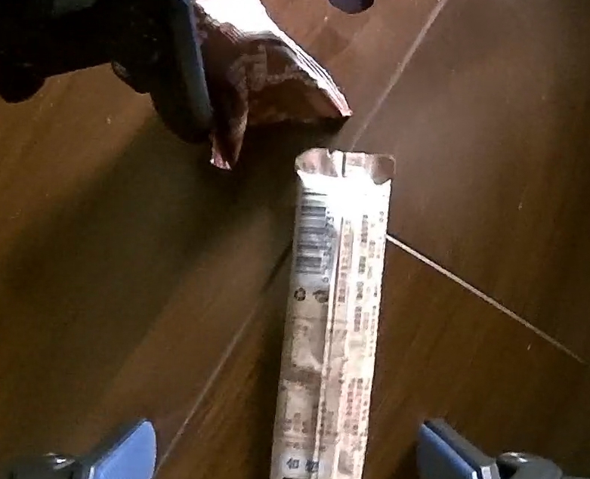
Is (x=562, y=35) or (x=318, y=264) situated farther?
(x=562, y=35)

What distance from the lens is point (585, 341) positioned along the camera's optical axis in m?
0.173

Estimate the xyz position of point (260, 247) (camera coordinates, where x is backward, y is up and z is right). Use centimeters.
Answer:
(-17.4, -0.2, -1.1)

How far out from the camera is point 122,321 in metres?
0.168

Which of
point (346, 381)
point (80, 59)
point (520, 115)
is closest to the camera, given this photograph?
point (80, 59)

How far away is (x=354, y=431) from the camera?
15.8cm

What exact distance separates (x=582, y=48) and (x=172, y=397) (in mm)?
194

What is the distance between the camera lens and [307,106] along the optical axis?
6.70 inches

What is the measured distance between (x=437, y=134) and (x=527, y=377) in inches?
3.35

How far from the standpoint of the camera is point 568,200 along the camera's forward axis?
0.179m

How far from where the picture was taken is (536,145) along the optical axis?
0.596ft

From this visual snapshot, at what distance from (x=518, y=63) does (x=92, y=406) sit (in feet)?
0.610

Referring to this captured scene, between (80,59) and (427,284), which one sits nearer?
(80,59)

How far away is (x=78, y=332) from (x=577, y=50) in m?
0.204

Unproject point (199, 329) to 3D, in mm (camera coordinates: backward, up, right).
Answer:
(-168, -27, -29)

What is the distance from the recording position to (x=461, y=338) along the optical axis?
172 mm

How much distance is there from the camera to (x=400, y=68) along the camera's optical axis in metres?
0.184

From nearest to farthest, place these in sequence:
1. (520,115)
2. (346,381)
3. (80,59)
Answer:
1. (80,59)
2. (346,381)
3. (520,115)

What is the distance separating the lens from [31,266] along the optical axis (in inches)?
6.71

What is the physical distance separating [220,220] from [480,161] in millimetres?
87

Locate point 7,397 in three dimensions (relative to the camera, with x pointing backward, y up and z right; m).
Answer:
(-0.163, -0.050, -0.094)

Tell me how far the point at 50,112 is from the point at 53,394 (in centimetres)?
9.5
